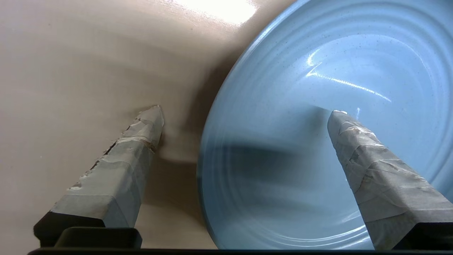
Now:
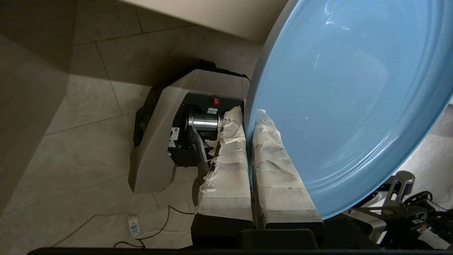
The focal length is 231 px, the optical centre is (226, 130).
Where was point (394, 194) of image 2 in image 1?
out of view
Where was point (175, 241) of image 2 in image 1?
out of view
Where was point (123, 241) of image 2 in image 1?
out of view
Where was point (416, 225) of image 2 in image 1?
out of view
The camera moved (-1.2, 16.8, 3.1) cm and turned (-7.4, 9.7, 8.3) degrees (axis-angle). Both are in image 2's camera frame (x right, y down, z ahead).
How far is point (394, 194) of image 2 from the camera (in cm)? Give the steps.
In image 1: out of view, so can't triangulate
Estimated depth ~ 178.1 cm
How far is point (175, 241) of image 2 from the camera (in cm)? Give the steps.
In image 1: out of view, so can't triangulate
Estimated depth ~ 157.6 cm
